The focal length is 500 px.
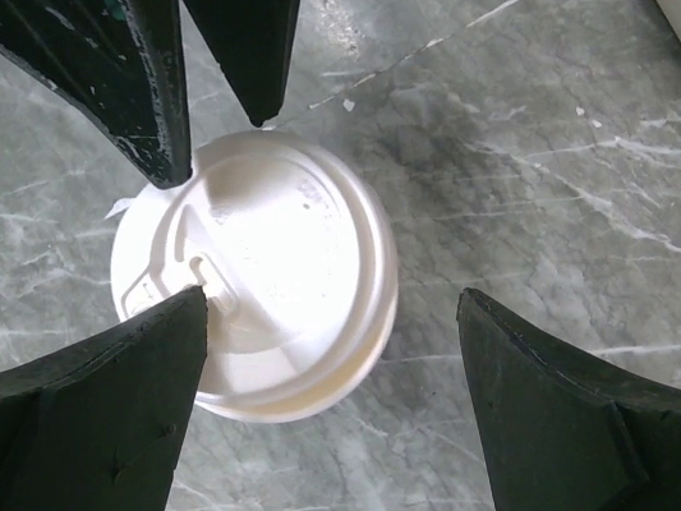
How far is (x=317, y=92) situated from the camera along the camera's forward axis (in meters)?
0.272

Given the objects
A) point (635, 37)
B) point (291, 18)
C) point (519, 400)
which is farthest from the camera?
point (635, 37)

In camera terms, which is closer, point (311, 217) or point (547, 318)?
point (311, 217)

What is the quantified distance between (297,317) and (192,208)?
4.7 cm

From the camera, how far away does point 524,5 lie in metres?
0.258

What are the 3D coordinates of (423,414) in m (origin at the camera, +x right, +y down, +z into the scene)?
(0.044, 0.084, 0.266)

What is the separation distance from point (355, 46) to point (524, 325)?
207 mm

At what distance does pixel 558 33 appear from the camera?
0.256 meters

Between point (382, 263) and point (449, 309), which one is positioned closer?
point (382, 263)

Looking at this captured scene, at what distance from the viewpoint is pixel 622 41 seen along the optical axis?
0.252m

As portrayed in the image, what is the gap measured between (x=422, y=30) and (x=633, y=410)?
0.813 ft

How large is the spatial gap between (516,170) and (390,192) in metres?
0.067

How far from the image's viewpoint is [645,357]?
0.828ft

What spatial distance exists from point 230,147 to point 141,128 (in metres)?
0.037

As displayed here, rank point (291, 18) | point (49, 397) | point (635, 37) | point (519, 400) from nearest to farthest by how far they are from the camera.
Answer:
point (49, 397)
point (519, 400)
point (291, 18)
point (635, 37)

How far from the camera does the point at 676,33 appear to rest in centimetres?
24.6

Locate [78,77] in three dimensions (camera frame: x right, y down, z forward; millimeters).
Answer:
(-63, -43, 120)

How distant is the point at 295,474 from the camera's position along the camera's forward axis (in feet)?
0.902

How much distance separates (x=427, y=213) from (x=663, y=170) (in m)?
0.122

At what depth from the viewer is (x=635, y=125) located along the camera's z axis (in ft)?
0.827

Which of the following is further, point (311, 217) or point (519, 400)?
point (311, 217)

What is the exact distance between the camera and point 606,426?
0.208ft

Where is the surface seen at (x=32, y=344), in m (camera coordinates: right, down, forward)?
(-0.178, 0.051, 0.294)
